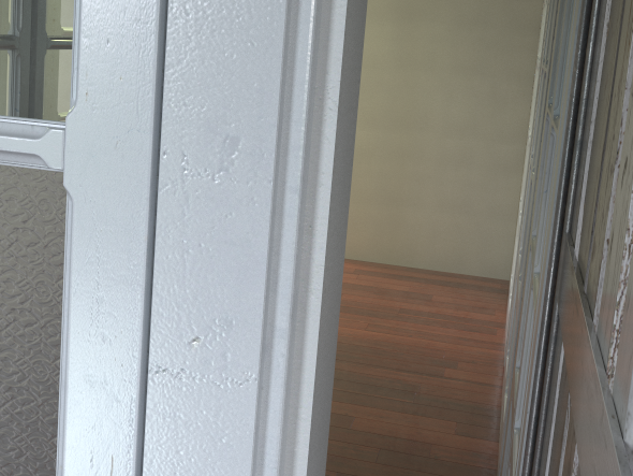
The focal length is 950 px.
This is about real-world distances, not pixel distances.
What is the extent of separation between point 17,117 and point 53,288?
0.49 ft

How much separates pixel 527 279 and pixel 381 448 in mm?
1320

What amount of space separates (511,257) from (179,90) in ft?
21.6

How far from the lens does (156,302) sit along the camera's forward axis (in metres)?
0.76

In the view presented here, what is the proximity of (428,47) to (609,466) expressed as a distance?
250 inches

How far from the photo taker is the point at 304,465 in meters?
0.80

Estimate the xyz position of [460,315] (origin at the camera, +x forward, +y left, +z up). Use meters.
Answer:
(6.14, -0.91, -0.49)

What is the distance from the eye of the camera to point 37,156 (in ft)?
2.56

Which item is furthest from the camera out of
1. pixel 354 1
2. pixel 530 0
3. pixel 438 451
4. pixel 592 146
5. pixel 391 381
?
pixel 530 0

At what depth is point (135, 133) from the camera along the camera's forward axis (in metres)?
0.75

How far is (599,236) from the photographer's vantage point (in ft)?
3.92

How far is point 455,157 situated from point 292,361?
6395 mm

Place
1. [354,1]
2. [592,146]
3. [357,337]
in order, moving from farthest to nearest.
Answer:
[357,337] → [592,146] → [354,1]

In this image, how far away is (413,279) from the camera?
6916 millimetres

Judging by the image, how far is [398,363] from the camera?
202 inches

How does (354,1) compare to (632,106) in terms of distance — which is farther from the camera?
(632,106)

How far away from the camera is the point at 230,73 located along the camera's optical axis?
715mm

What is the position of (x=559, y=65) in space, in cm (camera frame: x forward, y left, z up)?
(244, -62, 44)

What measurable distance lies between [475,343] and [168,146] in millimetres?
5022

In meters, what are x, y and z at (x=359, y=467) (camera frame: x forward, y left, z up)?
(3.88, -0.17, -0.92)

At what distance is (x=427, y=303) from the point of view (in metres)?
6.34

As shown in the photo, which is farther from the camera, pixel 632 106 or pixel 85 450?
pixel 632 106

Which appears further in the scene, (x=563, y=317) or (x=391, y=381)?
(x=391, y=381)
